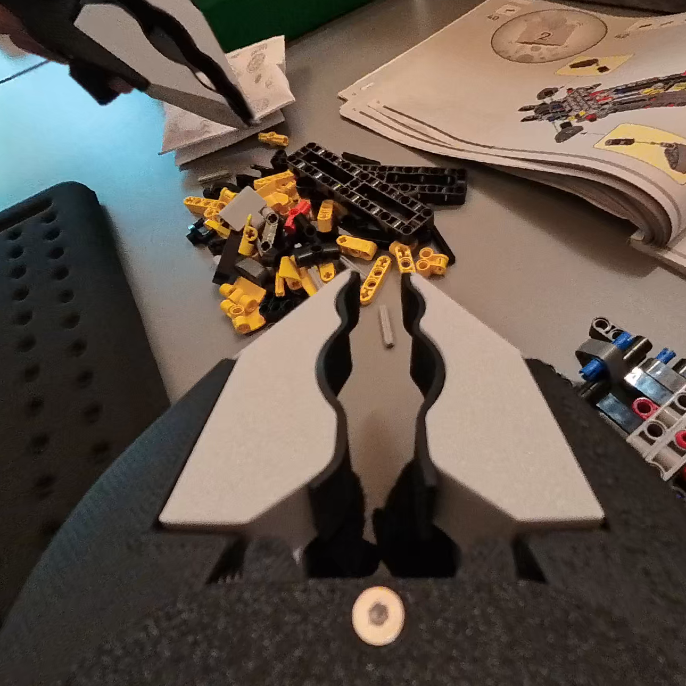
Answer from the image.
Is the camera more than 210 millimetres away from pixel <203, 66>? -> Yes
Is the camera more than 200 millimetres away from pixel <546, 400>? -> No
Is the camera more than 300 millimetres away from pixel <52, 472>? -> No
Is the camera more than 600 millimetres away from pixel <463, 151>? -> No
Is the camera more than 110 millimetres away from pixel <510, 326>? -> Yes
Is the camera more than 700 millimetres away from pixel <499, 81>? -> No
